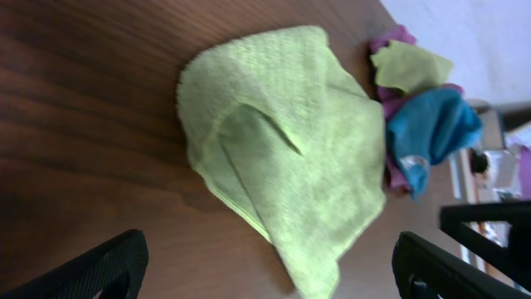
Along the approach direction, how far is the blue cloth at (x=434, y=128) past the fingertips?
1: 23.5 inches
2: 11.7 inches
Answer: 2: 11.7 inches
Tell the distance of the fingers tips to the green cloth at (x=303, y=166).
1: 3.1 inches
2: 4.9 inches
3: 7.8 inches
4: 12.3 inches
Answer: 2: 4.9 inches
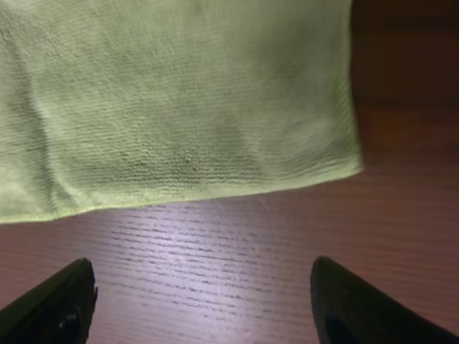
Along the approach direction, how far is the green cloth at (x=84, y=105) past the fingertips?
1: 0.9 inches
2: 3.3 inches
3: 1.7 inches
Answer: 2: 3.3 inches
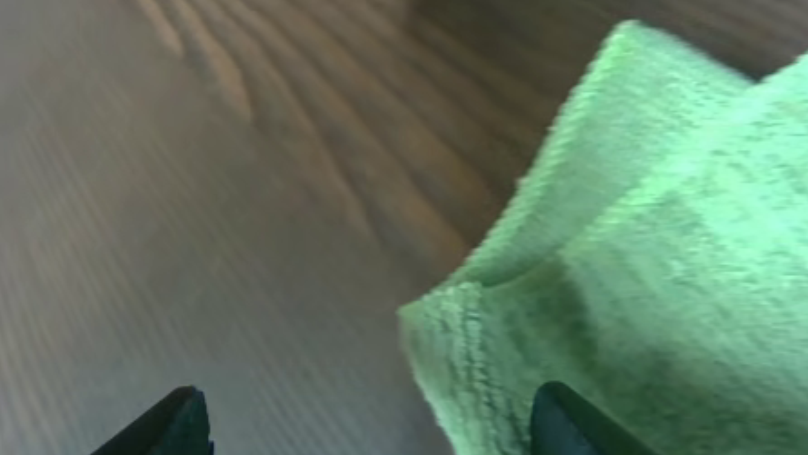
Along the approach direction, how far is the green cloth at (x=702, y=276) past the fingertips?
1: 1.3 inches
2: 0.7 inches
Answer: 2: 0.7 inches
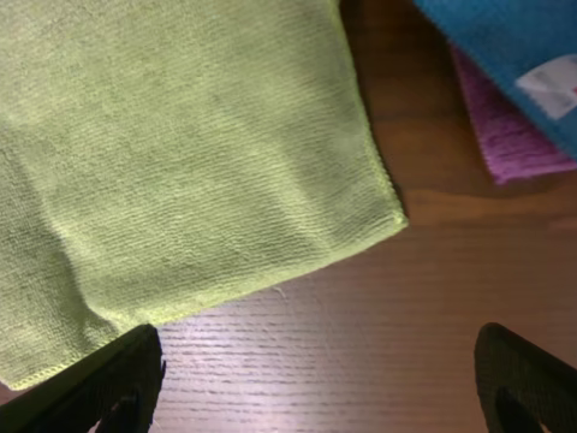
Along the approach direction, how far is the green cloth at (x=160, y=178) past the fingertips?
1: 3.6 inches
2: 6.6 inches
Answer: 1: 3.6 inches
